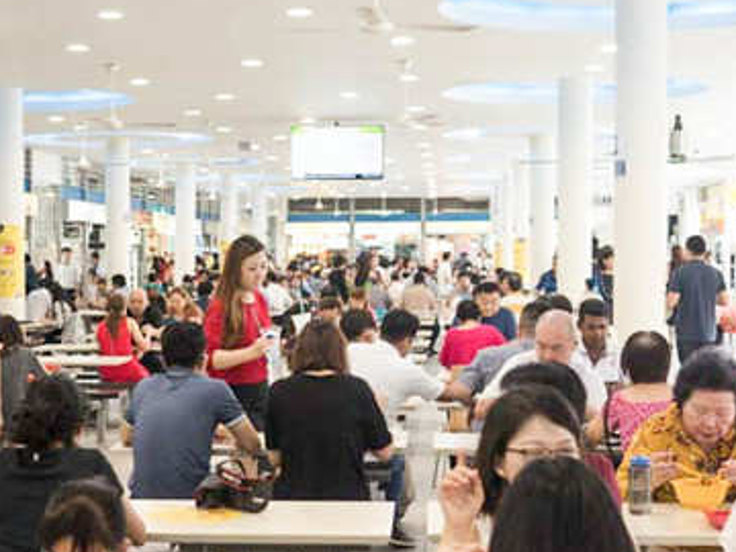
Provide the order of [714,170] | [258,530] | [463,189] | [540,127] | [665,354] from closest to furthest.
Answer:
[258,530] → [665,354] → [540,127] → [714,170] → [463,189]

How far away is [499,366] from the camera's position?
829 centimetres

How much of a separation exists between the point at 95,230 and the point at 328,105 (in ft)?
46.7

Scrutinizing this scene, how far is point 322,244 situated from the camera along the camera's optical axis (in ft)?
176

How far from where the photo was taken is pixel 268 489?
5482 mm

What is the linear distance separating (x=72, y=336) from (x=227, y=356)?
9813 millimetres

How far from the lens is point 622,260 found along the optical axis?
11901 millimetres

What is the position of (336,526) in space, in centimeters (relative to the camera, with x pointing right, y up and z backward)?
(-11, -88, -501)

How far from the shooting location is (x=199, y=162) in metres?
34.8

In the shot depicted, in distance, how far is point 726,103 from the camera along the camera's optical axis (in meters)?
21.8

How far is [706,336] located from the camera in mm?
12842

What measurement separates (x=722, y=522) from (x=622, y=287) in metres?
7.19

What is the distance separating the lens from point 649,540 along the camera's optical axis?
15.2 ft

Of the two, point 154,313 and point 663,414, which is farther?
point 154,313

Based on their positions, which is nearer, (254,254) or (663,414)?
(663,414)

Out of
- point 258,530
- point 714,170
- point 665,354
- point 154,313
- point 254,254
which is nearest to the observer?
point 258,530

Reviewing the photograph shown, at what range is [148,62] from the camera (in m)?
16.7

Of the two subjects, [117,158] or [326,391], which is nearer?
[326,391]

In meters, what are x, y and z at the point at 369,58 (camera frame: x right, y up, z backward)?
(0.01, 2.47, -16.52)

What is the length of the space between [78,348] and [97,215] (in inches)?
806

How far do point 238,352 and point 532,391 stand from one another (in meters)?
4.00

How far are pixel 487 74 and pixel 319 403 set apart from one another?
12.5m

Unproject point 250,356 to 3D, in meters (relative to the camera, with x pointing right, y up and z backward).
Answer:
(-0.64, -0.44, -7.77)
